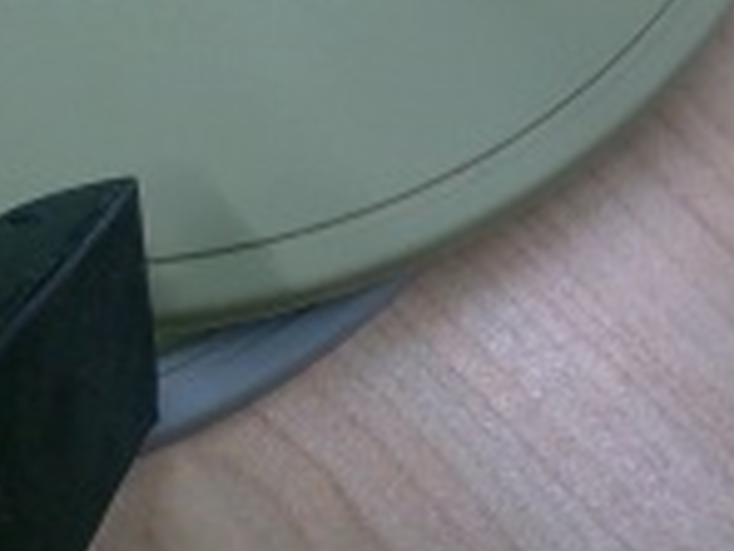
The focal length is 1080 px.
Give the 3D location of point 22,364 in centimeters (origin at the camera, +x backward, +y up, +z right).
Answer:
(-7.1, -0.5, -2.1)

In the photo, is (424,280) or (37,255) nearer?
(37,255)

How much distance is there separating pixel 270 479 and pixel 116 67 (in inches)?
1.84

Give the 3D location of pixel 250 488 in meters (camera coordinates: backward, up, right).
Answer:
(-0.114, -0.021, -0.011)

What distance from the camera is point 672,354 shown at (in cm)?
11.5

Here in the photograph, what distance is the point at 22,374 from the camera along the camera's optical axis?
2.80 inches

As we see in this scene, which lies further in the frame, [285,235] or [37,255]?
[285,235]

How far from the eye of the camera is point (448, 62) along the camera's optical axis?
0.116 m

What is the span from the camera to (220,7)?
12.0 centimetres

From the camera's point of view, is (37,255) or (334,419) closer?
(37,255)

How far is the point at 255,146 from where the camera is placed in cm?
11.5

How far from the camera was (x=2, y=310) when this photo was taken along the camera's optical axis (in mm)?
71

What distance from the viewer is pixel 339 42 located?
0.118 metres

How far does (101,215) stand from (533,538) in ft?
0.181

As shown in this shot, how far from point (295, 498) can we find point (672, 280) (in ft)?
0.151

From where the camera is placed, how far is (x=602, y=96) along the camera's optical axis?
11.4cm

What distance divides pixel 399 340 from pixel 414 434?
10 mm

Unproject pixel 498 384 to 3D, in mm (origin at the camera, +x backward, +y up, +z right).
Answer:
(-115, -11, 14)

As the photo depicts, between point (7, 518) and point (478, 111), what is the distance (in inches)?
2.53

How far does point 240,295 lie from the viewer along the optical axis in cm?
11.1
